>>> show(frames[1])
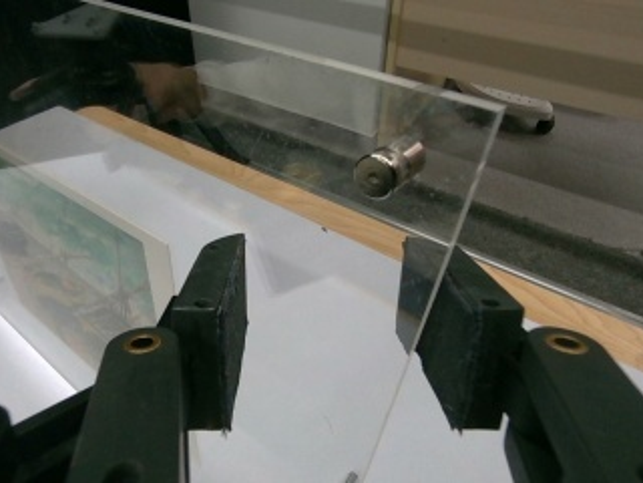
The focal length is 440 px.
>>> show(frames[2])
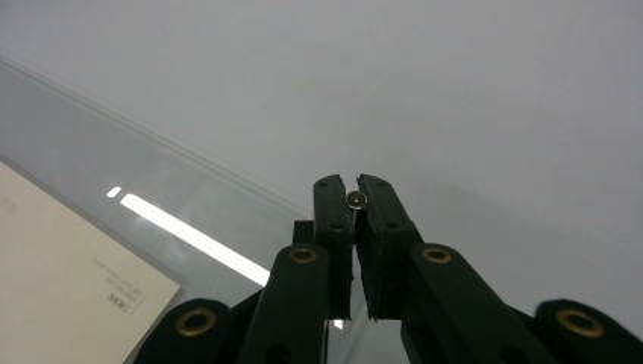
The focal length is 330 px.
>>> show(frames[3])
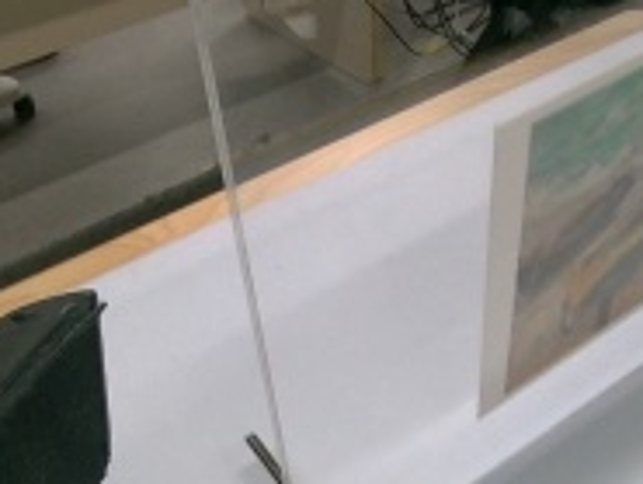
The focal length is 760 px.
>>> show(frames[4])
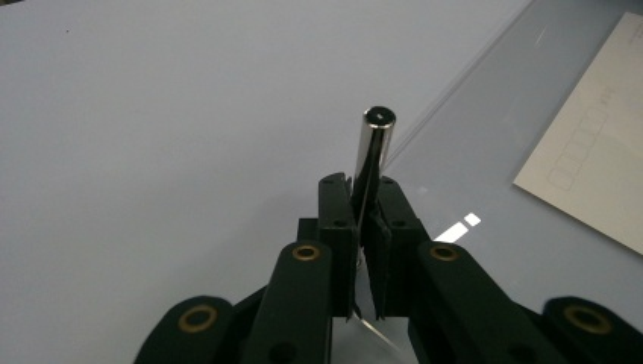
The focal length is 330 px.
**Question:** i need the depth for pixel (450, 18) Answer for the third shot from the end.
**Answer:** 21 cm

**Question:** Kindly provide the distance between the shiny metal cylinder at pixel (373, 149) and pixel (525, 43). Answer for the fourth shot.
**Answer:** 19 cm

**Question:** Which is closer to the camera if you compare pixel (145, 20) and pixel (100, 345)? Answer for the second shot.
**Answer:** Pixel (100, 345)

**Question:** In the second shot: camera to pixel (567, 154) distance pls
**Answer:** 17 cm

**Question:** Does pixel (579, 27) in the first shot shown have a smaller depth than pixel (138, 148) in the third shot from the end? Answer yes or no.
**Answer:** No

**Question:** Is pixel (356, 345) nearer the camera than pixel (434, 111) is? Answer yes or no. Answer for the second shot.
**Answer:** Yes

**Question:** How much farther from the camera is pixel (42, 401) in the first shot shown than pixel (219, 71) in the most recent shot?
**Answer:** 9 cm

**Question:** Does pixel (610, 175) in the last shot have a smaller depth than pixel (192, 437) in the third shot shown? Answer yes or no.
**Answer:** Yes

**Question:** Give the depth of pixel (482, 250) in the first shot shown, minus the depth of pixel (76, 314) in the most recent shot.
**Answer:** 113 cm

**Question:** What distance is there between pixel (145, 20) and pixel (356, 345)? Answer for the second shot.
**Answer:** 23 cm

